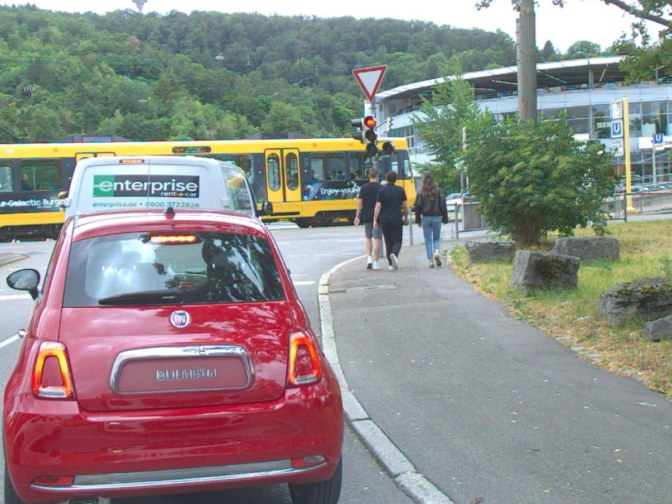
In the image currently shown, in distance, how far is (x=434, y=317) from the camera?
34.1 ft

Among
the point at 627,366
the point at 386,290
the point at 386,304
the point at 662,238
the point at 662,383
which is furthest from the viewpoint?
the point at 662,238

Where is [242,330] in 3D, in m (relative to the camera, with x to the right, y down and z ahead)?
(-0.43, 0.35, 4.17)

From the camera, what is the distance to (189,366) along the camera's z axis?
3.99m

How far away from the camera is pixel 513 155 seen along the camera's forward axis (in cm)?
1805

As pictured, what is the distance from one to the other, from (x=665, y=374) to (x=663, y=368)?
0.17 metres

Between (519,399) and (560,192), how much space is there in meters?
11.6

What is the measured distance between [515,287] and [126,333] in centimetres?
826

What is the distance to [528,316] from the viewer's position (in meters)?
10.0

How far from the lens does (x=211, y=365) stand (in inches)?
160

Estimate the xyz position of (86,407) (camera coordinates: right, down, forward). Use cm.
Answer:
(-107, 63, 385)

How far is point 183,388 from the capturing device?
158 inches

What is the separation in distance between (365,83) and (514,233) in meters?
4.48

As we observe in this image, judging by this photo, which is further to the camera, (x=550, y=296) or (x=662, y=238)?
(x=662, y=238)

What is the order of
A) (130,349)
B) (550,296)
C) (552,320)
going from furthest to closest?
(550,296) → (552,320) → (130,349)

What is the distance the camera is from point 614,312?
360 inches

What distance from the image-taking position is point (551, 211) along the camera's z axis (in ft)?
61.0

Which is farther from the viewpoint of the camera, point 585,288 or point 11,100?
point 11,100

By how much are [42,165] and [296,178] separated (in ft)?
32.4

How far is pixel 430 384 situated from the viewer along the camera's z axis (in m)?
7.20

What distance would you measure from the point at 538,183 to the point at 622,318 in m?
9.38

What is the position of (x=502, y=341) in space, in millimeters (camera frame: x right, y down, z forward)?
(1618, 830, 8854)

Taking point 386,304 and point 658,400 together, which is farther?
point 386,304
